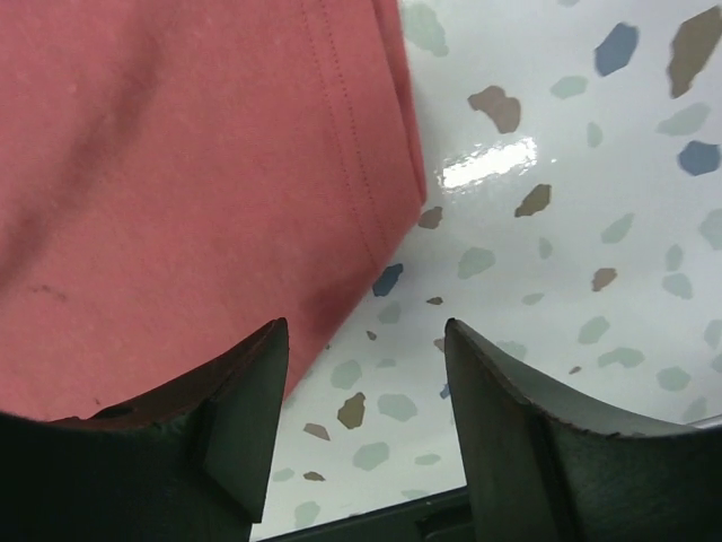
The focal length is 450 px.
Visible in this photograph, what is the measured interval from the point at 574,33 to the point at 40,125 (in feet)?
0.588

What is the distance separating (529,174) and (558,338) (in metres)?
0.071

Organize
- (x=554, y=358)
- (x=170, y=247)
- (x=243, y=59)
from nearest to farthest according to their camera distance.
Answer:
1. (x=243, y=59)
2. (x=170, y=247)
3. (x=554, y=358)

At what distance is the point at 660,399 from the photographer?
0.198 m

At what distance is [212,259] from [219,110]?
5.4 centimetres

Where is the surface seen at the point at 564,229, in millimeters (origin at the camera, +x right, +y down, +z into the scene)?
(73, -18, 166)

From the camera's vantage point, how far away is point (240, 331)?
181 millimetres

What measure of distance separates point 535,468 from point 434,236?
107 millimetres

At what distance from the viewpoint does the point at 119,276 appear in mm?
170

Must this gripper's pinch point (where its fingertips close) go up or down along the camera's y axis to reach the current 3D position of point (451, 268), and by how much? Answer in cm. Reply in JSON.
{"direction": "up", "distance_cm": 2.2}

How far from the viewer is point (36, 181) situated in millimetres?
155

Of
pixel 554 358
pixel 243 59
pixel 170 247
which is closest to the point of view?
pixel 243 59

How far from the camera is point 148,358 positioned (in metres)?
0.185

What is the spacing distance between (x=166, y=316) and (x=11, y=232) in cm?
6.2

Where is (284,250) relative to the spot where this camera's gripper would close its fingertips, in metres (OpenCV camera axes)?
(-0.031, -0.028, 0.018)

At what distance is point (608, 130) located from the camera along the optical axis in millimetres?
153

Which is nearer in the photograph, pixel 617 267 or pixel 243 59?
pixel 243 59

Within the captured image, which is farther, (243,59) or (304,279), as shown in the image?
(304,279)

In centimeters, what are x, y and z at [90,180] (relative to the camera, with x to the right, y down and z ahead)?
(-9.9, -3.5, 15.5)

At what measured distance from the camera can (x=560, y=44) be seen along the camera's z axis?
0.142 m

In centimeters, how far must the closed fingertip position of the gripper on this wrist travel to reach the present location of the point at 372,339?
3.5

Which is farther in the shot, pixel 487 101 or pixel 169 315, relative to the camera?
pixel 169 315

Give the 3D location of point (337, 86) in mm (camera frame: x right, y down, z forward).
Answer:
(-11, -63, 145)

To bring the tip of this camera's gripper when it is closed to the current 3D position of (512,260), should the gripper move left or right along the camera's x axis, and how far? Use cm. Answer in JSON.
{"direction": "right", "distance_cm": 5.6}

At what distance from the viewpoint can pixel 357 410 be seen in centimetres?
19.8

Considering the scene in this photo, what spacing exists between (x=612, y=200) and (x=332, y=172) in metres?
0.103

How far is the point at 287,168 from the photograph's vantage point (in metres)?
0.156
